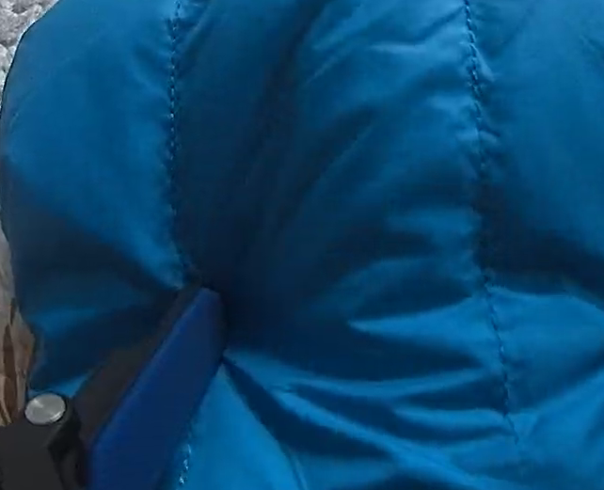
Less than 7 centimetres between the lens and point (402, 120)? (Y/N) N
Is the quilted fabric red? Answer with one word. No
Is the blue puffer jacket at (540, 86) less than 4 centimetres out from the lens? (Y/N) N
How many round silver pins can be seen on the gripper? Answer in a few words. Just one
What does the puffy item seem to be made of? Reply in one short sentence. It seems to be made of a smooth, slightly shiny synthetic fabric such as nylon.
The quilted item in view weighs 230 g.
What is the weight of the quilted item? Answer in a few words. 230 g
